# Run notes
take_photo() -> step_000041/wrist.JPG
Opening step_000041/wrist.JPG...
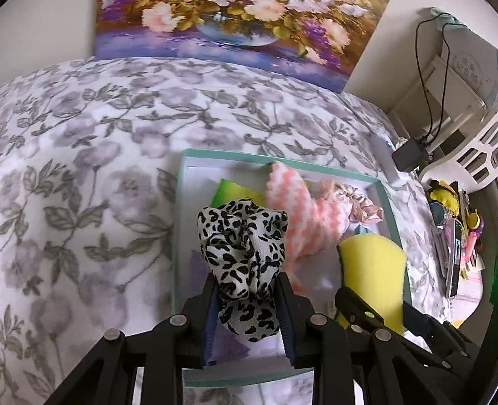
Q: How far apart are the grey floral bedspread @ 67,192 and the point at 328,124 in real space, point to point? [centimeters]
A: 42.3 centimeters
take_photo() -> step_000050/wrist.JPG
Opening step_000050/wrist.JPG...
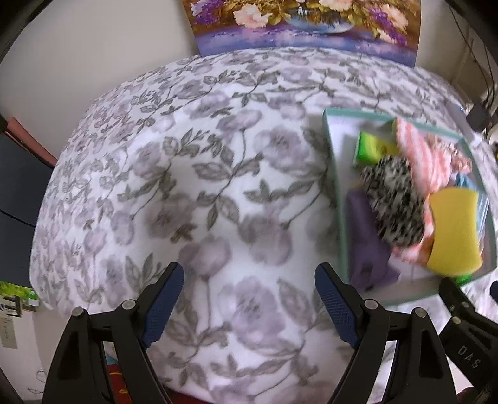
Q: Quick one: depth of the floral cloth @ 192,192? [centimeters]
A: 23.3 centimeters
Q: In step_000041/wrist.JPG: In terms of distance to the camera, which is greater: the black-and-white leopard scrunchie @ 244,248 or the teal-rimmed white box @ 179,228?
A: the teal-rimmed white box
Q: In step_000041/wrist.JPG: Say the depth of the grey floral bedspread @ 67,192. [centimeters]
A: 19.1 centimeters
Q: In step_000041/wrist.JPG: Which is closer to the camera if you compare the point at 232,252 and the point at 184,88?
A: the point at 232,252
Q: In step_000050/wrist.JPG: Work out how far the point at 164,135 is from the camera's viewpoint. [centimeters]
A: 28.7 centimeters
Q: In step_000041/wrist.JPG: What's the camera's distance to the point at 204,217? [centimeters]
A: 13.4 centimeters
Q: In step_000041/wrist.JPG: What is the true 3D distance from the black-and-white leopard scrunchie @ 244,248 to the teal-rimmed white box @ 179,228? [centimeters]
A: 10.8 centimeters
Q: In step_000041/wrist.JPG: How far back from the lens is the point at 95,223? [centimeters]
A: 18.7 centimeters
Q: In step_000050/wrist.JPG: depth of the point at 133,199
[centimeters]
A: 24.9 centimeters
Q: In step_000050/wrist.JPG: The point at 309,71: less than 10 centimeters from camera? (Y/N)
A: N
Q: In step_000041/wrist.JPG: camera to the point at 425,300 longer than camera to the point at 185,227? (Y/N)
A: Y
